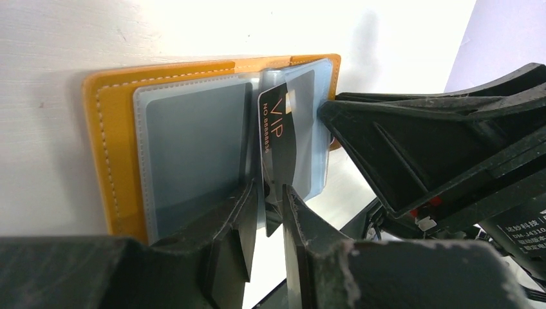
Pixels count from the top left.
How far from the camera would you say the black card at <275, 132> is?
~146 millimeters
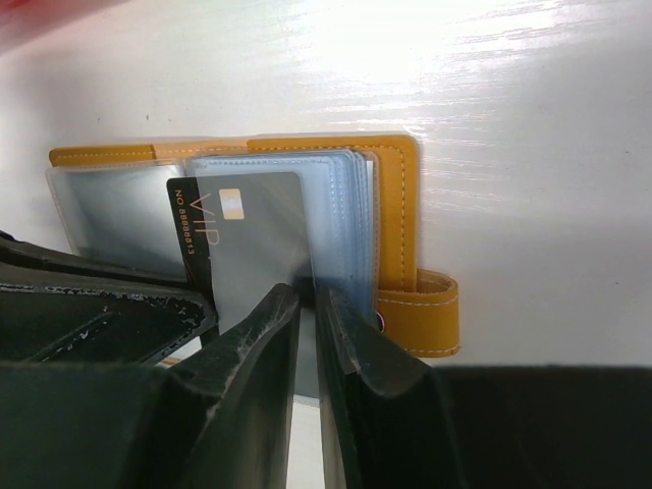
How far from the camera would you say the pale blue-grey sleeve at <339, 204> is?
~139 millimeters
